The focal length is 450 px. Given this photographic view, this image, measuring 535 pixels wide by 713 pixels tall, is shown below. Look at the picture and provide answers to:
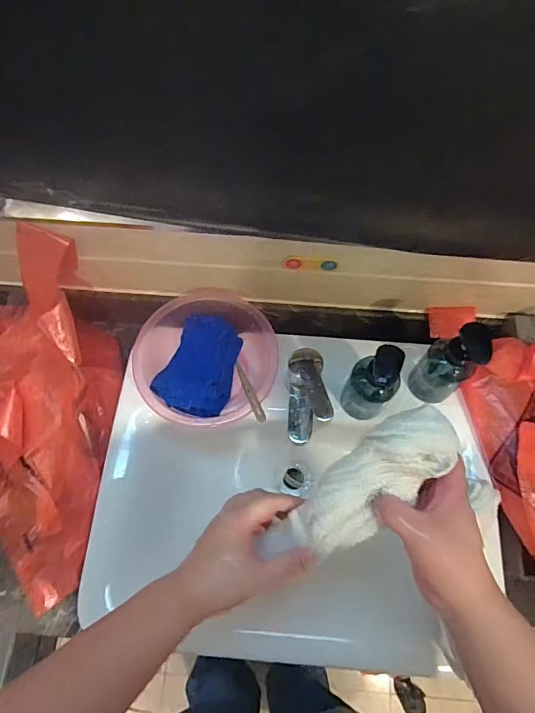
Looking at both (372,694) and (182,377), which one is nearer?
(182,377)

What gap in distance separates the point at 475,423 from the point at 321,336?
26.2 cm

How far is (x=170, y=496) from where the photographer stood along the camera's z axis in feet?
2.206

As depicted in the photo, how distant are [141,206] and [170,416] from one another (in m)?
0.265

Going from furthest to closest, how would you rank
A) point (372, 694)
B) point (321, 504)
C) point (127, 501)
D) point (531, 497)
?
point (372, 694) > point (127, 501) > point (531, 497) > point (321, 504)

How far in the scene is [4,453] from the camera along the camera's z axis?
70.3 centimetres

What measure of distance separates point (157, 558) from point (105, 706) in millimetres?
316

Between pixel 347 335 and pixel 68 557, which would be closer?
pixel 68 557

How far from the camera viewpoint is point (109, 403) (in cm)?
70.3

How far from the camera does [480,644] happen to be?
0.339 metres

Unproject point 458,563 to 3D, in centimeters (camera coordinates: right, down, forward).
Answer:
(15.1, 16.3, 35.2)

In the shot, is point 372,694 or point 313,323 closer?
point 313,323

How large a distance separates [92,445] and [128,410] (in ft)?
0.238

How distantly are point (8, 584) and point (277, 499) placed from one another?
0.502 meters

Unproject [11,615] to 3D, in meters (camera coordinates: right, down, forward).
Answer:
(-0.376, 0.380, 0.654)

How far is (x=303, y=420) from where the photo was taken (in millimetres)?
596

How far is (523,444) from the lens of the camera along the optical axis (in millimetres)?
615

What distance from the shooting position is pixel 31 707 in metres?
0.313

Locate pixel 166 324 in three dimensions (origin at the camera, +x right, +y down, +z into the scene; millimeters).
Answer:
(-151, -48, 670)

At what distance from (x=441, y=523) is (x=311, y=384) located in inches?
9.41

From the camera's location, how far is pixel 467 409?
2.169 ft

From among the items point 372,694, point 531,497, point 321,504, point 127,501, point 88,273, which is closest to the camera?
point 321,504

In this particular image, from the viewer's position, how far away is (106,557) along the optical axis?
1.983ft
